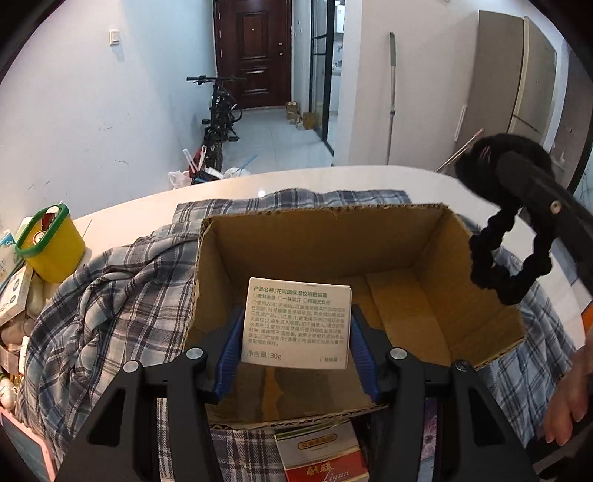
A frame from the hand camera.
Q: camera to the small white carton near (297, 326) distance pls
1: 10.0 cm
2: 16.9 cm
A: 1: 10.0 cm
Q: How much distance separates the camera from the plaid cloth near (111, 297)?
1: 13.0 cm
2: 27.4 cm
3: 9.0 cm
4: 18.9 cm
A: 4: 18.9 cm
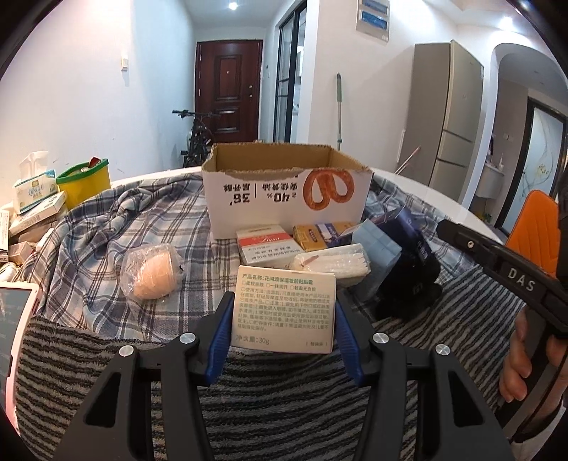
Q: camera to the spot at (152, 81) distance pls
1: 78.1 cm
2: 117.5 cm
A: 2: 117.5 cm
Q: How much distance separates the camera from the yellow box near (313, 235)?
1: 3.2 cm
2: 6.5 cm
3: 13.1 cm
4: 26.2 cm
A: 4: 26.2 cm
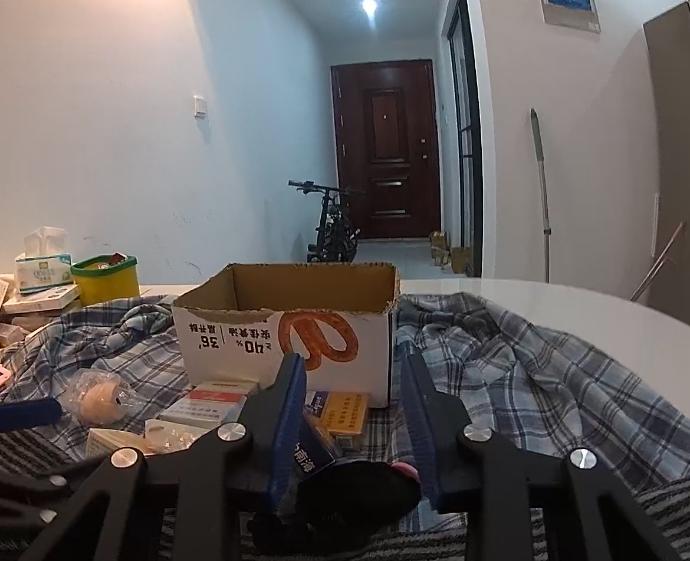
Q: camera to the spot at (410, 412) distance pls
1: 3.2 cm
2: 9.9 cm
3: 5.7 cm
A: 2: 9.9 cm
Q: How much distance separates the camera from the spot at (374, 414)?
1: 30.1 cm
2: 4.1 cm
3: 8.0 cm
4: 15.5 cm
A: 1: 30.1 cm
